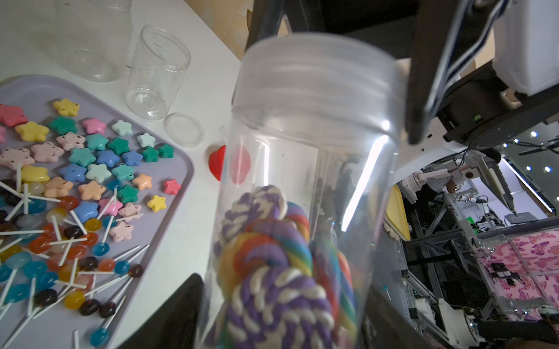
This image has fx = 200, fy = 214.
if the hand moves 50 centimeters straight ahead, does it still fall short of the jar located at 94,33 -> Nope
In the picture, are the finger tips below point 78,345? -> Nope.
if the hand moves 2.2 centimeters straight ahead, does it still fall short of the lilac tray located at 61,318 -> Yep
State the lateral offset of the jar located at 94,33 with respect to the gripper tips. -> Something like 9.3 inches to the left.
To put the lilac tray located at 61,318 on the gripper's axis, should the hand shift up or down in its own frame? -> You'd move down.
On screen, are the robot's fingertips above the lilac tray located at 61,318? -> Yep.
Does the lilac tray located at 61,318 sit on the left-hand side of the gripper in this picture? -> Yep
